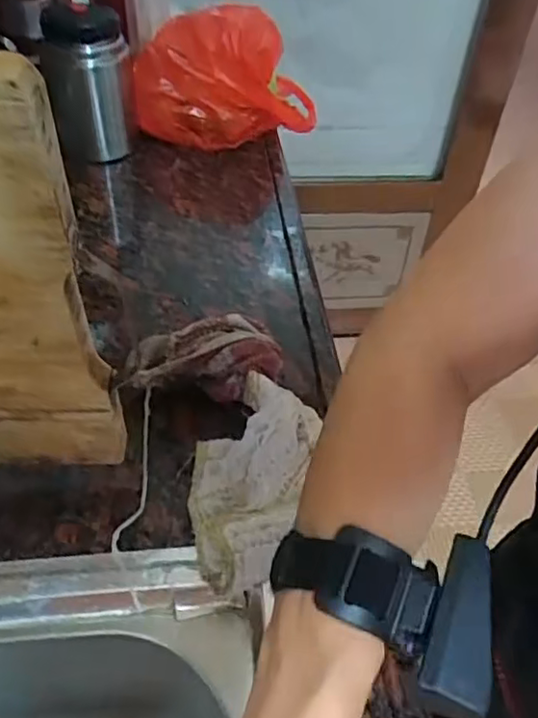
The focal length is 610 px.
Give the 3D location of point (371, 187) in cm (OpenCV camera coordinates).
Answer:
(31.5, -53.1, 186.6)

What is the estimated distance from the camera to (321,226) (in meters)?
1.923

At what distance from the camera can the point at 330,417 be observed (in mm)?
278

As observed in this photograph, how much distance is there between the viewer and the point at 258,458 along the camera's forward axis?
45.8 centimetres

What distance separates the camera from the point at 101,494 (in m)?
0.472

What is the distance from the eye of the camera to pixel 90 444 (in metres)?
0.433

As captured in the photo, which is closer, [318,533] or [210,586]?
[318,533]

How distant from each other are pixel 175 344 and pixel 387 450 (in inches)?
11.46

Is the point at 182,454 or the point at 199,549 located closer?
the point at 199,549

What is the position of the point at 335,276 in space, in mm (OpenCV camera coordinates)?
(223, -276, 2039)

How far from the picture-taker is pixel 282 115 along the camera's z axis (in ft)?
3.258

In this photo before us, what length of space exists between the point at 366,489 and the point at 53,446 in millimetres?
258

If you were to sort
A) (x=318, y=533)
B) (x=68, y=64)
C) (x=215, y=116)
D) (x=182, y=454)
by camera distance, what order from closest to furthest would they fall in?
(x=318, y=533) < (x=182, y=454) < (x=68, y=64) < (x=215, y=116)

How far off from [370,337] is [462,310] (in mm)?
45

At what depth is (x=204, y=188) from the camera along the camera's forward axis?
84.9 cm

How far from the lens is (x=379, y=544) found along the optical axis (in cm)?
25.4

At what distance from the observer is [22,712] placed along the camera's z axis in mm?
505

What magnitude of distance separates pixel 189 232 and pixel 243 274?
0.387 feet

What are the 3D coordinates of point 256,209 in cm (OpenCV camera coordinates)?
(-1.7, -20.6, 83.5)

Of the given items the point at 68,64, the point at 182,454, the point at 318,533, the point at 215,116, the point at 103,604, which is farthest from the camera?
the point at 215,116

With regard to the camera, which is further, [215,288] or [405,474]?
[215,288]

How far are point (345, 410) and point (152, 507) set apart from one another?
9.56 inches

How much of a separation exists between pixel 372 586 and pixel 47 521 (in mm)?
292
